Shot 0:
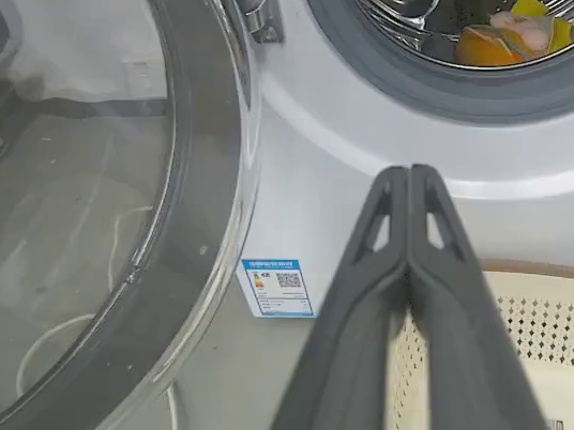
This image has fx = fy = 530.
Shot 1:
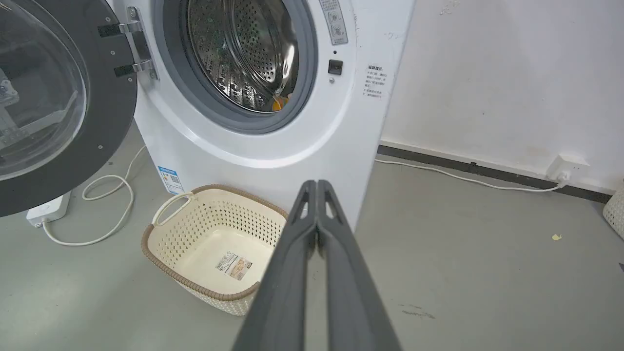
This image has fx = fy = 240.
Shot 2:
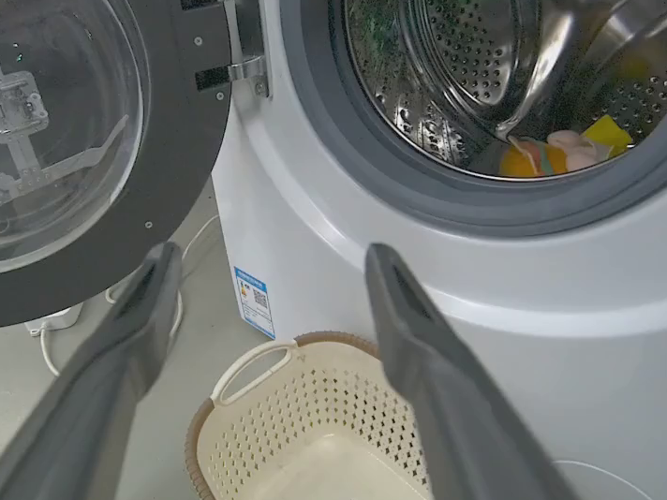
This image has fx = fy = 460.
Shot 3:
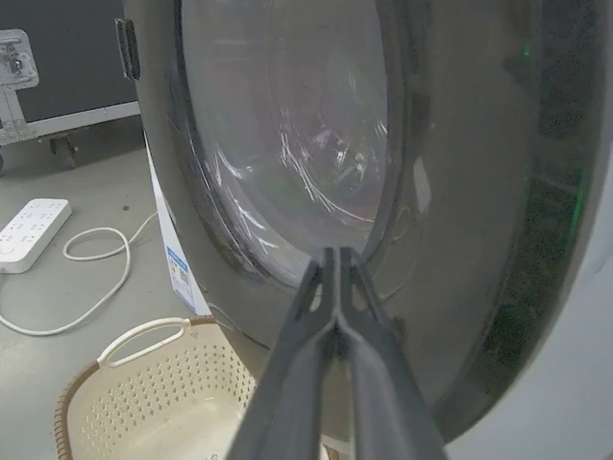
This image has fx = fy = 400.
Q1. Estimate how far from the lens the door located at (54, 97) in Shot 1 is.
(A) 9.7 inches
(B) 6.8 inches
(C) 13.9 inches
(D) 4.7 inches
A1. C

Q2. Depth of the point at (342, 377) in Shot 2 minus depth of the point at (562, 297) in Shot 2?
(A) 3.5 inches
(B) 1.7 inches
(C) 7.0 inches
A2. C

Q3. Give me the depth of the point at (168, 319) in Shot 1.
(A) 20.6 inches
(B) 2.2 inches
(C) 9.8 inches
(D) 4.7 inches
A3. A

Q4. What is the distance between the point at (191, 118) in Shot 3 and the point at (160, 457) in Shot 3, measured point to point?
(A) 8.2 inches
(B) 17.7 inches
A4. B

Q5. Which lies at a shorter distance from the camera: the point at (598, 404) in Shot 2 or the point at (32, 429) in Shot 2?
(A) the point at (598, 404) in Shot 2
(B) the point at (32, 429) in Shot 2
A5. B

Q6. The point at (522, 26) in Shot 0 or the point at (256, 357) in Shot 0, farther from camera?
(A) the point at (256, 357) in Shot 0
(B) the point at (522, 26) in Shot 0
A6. A

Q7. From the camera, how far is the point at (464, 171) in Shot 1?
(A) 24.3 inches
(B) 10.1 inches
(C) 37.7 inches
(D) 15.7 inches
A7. C

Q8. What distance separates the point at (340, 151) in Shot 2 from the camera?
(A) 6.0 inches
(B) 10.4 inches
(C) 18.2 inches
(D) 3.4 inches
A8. C

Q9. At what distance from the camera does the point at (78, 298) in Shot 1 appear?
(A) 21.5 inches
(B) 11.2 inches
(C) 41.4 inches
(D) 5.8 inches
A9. A

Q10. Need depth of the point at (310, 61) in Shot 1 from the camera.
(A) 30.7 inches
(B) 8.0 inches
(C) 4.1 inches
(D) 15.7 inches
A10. D

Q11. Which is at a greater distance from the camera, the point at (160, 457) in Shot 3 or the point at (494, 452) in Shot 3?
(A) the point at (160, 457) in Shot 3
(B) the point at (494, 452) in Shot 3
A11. A

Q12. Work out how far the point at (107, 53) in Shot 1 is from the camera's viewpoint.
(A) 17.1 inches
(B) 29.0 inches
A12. A

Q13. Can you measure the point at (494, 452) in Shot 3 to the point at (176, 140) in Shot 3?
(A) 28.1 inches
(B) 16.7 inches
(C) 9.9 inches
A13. B

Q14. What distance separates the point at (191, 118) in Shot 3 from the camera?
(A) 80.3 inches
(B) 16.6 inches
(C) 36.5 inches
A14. B

